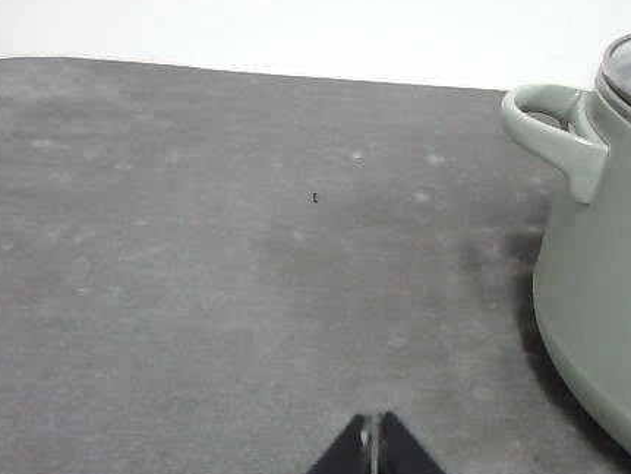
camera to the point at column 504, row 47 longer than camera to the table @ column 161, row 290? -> yes
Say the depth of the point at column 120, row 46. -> 73 cm
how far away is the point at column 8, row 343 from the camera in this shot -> 33 cm
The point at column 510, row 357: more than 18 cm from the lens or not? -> yes
